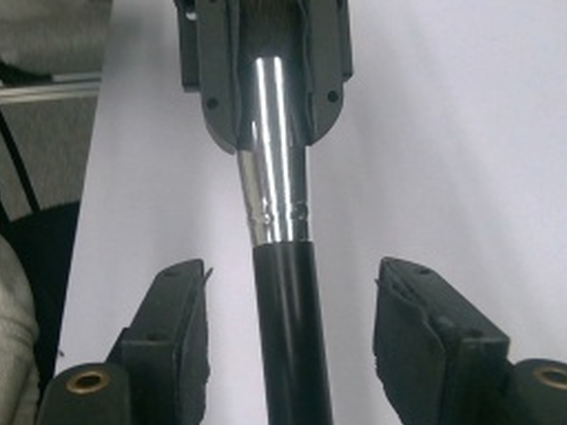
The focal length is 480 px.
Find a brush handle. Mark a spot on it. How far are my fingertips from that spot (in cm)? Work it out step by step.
Where the fingertips would meet: pixel (287, 293), depth ≈ 11.2 cm
Brush handle: pixel (284, 260), depth ≈ 10.3 cm
Forward = object depth − fingertip depth = 10.3 − 11.2 = -0.9 cm
Right of the fingertips ≈ -0.1 cm
Down from the fingertips ≈ -0.8 cm
Distance = √(forward² + right² + down²) = √((-0.9)² + (-0.1)² + (-0.8)²) = 1.2 cm
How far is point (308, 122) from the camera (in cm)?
12.8
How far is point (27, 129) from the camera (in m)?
1.262
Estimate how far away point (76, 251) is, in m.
0.238
